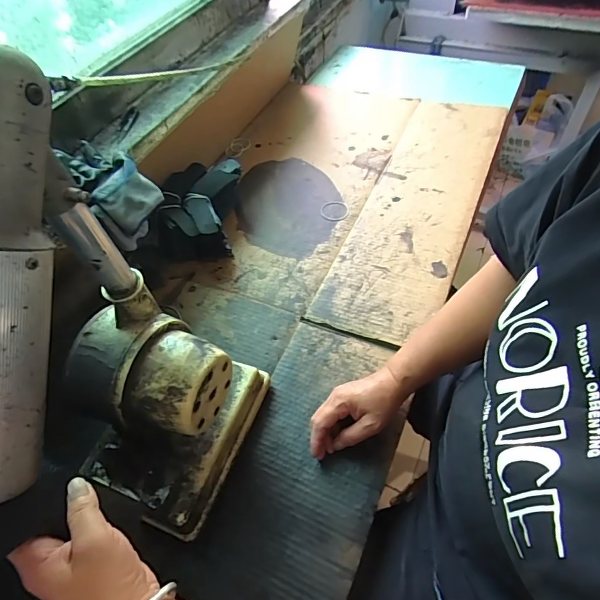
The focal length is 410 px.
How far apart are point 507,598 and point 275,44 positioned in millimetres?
1005

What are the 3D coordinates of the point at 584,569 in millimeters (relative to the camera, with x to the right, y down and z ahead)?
(139, 132, 201)

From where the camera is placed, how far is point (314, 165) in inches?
34.69

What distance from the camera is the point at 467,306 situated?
1.550ft

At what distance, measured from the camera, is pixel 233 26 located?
0.938 meters

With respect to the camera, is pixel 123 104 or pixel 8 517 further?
pixel 123 104

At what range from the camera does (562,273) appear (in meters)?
0.285

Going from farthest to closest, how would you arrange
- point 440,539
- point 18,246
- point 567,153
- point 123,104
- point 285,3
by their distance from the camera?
point 285,3
point 123,104
point 440,539
point 567,153
point 18,246

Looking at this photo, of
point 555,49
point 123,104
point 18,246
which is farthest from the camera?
point 555,49

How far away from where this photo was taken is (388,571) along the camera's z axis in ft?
1.506

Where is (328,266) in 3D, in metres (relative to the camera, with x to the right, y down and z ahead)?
(0.049, -0.059, 0.717)

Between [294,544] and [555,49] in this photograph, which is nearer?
[294,544]

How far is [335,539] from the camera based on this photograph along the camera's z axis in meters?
0.470

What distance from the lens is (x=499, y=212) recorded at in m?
0.440

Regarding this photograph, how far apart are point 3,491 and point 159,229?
0.560 m

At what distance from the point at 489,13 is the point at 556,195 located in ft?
3.525

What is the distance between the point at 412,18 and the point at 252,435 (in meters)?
1.392

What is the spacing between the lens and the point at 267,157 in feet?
2.982

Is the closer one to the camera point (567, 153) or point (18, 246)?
point (18, 246)

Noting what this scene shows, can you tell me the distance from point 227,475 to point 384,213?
1.728ft

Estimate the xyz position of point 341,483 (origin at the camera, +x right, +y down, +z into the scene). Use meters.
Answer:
(0.051, 0.225, 0.505)

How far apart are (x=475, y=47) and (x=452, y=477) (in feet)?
4.578

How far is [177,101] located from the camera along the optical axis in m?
0.790
